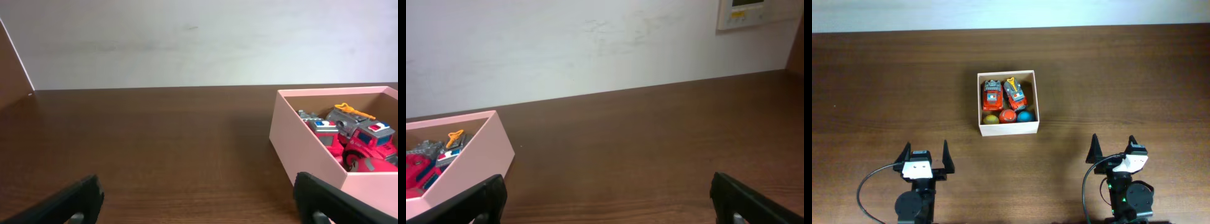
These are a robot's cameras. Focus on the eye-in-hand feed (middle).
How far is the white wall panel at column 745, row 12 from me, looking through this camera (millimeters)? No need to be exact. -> 537 mm.
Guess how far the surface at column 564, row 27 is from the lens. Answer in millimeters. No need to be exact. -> 545 mm.
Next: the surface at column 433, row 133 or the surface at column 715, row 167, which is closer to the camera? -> The surface at column 715, row 167.
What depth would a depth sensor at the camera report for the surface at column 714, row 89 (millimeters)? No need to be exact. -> 555 mm.
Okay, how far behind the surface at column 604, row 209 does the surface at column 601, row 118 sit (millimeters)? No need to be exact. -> 217 mm.
